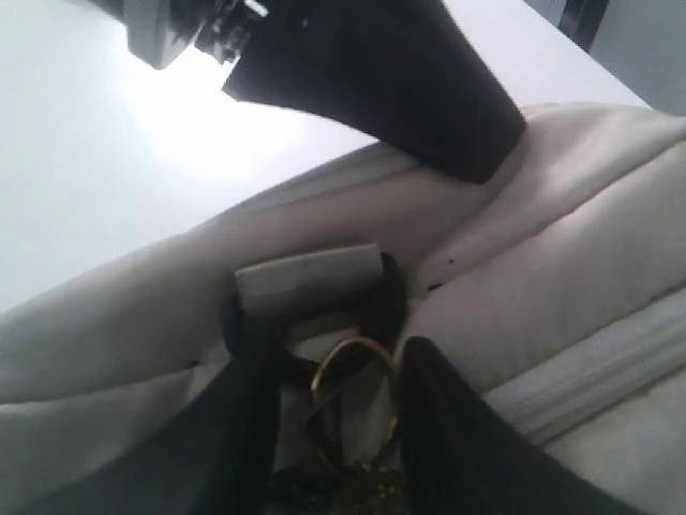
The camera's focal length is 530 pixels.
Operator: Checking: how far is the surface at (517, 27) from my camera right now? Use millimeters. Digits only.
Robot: 528
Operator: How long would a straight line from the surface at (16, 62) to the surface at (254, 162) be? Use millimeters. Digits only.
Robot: 262
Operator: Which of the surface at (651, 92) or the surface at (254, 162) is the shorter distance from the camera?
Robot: surface at (254, 162)
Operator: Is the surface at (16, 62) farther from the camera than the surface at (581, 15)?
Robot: No.
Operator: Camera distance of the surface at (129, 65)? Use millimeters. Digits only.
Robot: 476
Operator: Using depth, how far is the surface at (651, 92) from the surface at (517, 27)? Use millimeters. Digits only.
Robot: 450
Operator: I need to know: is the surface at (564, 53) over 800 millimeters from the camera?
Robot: No.
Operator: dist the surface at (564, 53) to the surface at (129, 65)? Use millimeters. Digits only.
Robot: 399
